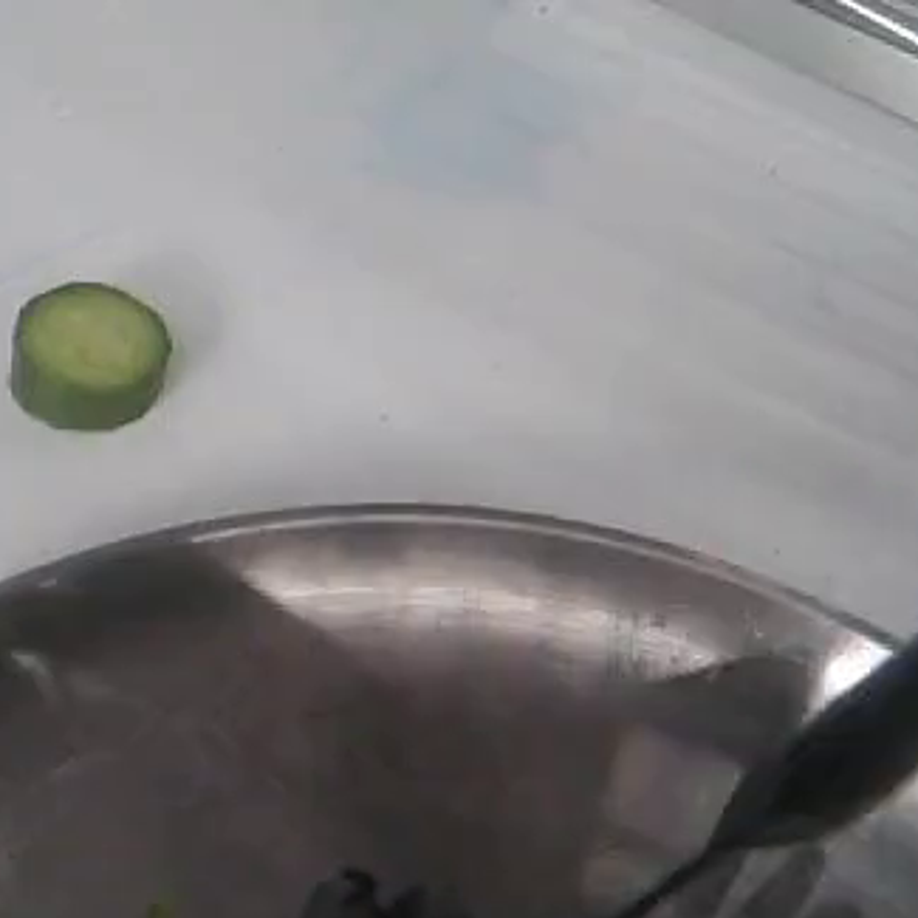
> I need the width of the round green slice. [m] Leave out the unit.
0.027
